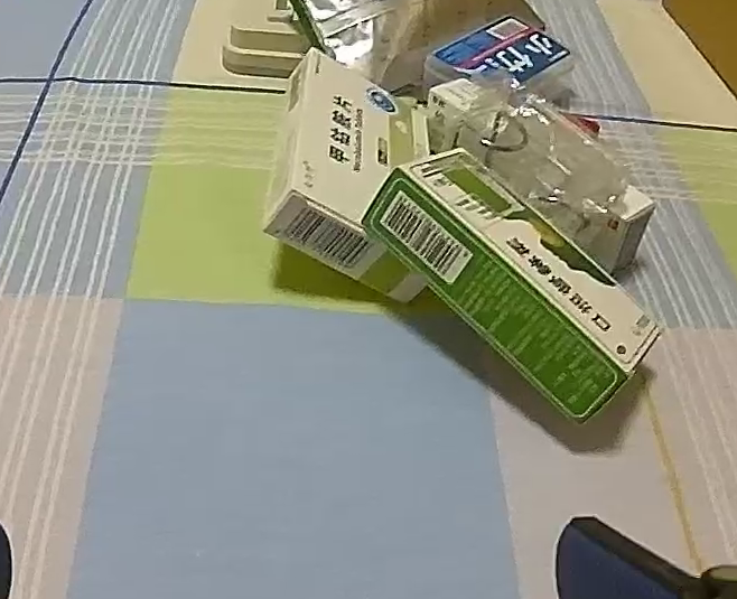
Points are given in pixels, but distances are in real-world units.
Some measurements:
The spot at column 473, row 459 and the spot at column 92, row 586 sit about fourteen centimetres from each other.
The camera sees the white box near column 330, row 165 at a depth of thirty-four centimetres.
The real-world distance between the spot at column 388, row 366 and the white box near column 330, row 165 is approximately nine centimetres.
